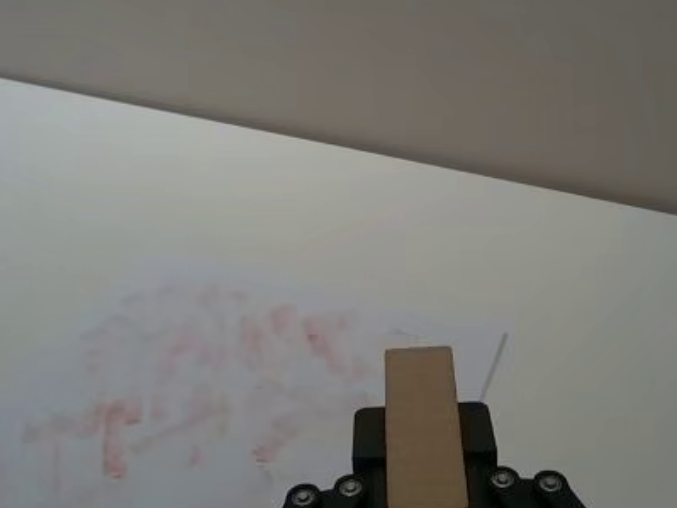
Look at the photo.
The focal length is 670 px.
How far is pixel (126, 140) to pixel (133, 135) in cm?
1.0 centimetres

I need to know which of pixel (126, 140) and pixel (355, 274) is farther from the camera.
A: pixel (126, 140)
B: pixel (355, 274)
A

Work out how far pixel (516, 287) is from the camera's viewpoint.
A: 78.1 centimetres
B: 36.1 centimetres
C: 16.6 centimetres
D: 169.2 centimetres
B

I'd like the distance from the camera to pixel (637, 109).
A: 65.0 centimetres
B: 39.0 centimetres
C: 23.4 centimetres
B

Give me the depth of pixel (567, 372).
A: 16.4 centimetres
B: 30.9 centimetres
B

Please determine how far apart pixel (355, 274) and pixel (567, 372) are.
A: 8.5 centimetres
B: 19.7 centimetres
C: 12.9 centimetres
D: 5.6 centimetres
C

What is the distance between the camera and pixel (133, 135)?
A: 54.2 centimetres
B: 265.1 centimetres
C: 156.1 centimetres
D: 92.0 centimetres
A

In this picture, how far from the camera is pixel (360, 308)?
A: 35.6 centimetres
B: 66.1 centimetres
A

